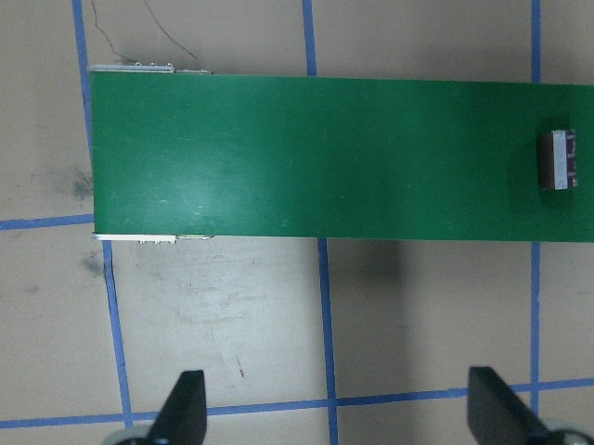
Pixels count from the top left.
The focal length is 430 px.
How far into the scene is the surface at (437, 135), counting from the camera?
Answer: 41.0 centimetres
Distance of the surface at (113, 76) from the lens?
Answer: 39.3 centimetres
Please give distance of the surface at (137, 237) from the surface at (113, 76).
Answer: 15.0 centimetres
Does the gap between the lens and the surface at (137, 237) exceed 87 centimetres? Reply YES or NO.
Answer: NO
